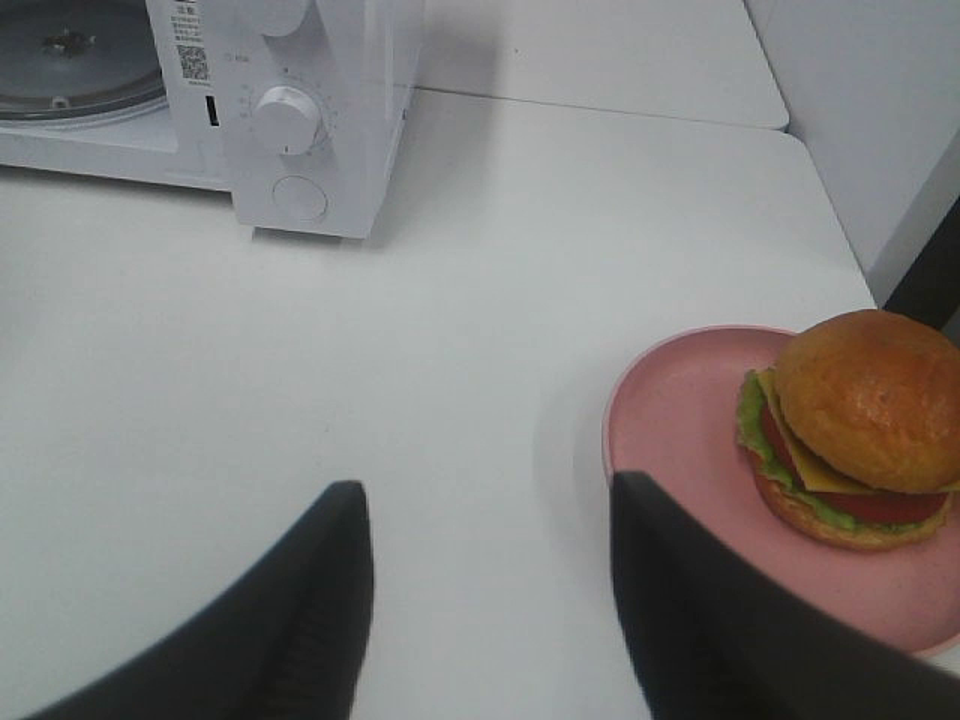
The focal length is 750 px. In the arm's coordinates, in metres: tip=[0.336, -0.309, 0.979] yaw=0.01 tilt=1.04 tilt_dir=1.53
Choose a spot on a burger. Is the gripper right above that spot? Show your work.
Burger: at (863, 422)
Where the gripper would land: below the image
Gap right in the image ≈ 0.202 m
Gap up in the image ≈ 0.138 m
Image right, in the arm's axes = (cos(yaw), sin(yaw)) = (cos(0.01), sin(0.01)) = (1.000, 0.010)
Image up, in the arm's axes = (-sin(yaw), cos(yaw)) = (-0.010, 1.000)
Move = gap right × image right + gap up × image up = 0.202 × (1.000, 0.010) + 0.138 × (-0.010, 1.000) = (0.201, 0.140) m
New position = tip + move = (0.336, -0.309) + (0.201, 0.140) = (0.537, -0.169) m
Length of the move = √(0.201² + 0.140²) = 0.245 m
Lined up (within 0.02 m)? 0.245 ≥ 0.02, so no
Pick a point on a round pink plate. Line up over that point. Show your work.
Round pink plate: at (675, 422)
Where the gripper would land: below the image
Gap right in the image ≈ 0.146 m
Gap up in the image ≈ 0.184 m
Image right, in the arm's axes = (cos(yaw), sin(yaw)) = (cos(0.01), sin(0.01)) = (1.000, 0.010)
Image up, in the arm's axes = (-sin(yaw), cos(yaw)) = (-0.010, 1.000)
Move = gap right × image right + gap up × image up = 0.146 × (1.000, 0.010) + 0.184 × (-0.010, 1.000) = (0.144, 0.185) m
New position = tip + move = (0.336, -0.309) + (0.144, 0.185) = (0.480, -0.124) m
Length of the move = √(0.144² + 0.185²) = 0.234 m
Lined up before the move (within 0.02 m)? 0.234 ≥ 0.02, so no
